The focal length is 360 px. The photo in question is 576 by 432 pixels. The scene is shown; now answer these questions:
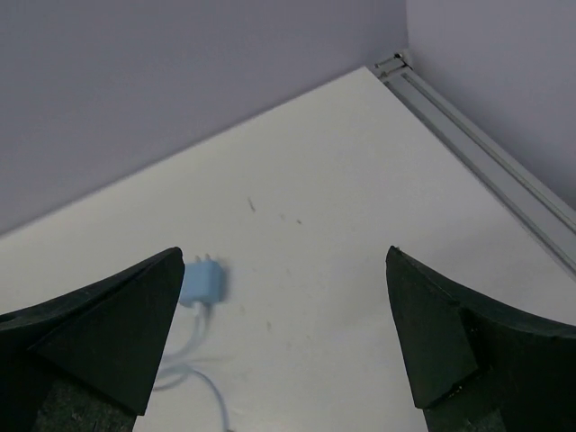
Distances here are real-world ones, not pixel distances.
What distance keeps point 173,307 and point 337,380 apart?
22.1 cm

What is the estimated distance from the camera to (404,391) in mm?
292

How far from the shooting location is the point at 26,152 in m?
0.474

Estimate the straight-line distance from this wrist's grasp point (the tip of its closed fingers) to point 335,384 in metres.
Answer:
0.211

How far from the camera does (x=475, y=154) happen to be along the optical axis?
1.333ft

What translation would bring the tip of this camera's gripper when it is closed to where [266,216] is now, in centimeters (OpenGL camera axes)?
(-2.9, 1.6, -28.4)

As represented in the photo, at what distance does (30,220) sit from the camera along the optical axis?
1.819ft

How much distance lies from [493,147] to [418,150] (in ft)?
0.275

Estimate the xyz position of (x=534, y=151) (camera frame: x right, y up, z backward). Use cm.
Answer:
(26.6, 7.0, -39.0)

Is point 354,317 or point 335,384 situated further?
point 354,317

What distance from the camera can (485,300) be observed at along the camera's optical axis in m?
0.091

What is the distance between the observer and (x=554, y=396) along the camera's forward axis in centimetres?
5.5

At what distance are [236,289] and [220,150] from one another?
0.228m

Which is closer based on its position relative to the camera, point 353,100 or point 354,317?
point 354,317

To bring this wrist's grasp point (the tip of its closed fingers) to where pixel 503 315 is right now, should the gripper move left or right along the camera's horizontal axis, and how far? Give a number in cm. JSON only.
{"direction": "right", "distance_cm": 5.3}

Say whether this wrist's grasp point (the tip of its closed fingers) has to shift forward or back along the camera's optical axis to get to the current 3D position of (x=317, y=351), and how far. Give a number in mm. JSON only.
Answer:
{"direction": "forward", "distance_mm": 179}

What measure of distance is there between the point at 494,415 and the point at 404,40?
58.2cm

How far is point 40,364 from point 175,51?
1.495ft

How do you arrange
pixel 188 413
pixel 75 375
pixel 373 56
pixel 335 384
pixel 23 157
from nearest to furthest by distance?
pixel 75 375 → pixel 335 384 → pixel 188 413 → pixel 23 157 → pixel 373 56

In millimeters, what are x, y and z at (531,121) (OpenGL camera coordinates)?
(253, 99, -375)

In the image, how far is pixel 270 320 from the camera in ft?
1.174

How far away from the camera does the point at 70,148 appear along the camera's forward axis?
490mm

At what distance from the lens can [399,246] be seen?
365 mm

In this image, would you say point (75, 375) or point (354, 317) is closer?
point (75, 375)

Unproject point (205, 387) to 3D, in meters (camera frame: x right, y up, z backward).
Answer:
(-0.086, -0.167, -0.338)

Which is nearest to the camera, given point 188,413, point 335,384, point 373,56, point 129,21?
point 335,384

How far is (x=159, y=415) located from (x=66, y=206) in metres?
0.380
